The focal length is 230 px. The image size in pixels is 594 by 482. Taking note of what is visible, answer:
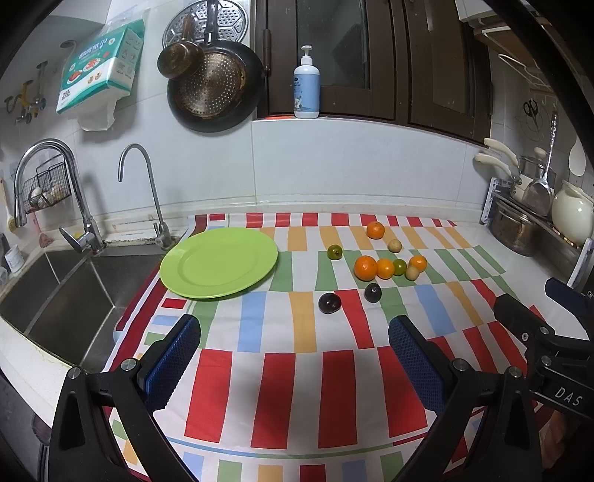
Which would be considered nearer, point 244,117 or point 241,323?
point 241,323

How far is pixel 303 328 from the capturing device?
28.4cm

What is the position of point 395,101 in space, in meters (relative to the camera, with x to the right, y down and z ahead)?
(0.275, -0.410, 0.476)

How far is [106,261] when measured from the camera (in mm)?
480

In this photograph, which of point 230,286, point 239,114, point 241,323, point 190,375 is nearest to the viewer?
point 190,375

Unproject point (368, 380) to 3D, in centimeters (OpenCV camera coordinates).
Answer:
(8.2, 14.2, 21.5)

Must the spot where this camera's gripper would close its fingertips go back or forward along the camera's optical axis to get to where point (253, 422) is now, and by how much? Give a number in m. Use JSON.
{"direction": "forward", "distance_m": 0.047}

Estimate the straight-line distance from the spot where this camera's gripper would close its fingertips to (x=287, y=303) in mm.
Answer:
197

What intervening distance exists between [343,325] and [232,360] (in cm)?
14.9

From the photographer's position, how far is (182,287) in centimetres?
32.8

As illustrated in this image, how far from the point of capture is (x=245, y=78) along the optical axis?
0.357 metres

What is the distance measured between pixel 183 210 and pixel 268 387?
0.496 m

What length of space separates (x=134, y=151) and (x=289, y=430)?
0.669 meters

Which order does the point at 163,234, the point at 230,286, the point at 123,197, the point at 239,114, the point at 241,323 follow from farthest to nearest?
the point at 123,197 → the point at 163,234 → the point at 239,114 → the point at 230,286 → the point at 241,323

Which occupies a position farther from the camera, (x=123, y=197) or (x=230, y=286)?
(x=123, y=197)

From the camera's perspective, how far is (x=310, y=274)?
1.259ft

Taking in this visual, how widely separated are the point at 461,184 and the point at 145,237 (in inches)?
36.21

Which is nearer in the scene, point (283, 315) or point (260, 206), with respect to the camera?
point (283, 315)

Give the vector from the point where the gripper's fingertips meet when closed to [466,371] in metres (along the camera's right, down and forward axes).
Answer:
(0.061, 0.007, -0.076)

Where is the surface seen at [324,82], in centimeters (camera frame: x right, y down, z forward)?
(7.7, -43.5, 46.2)

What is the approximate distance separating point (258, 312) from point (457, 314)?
1.011 ft

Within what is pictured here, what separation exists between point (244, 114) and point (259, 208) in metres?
0.231

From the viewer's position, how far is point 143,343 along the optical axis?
0.809 ft

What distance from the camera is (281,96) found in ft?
1.553

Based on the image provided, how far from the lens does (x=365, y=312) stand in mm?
305

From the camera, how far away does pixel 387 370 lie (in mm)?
223

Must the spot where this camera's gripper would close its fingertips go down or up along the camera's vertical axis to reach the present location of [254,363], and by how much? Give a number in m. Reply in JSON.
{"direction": "down", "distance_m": 0.095}
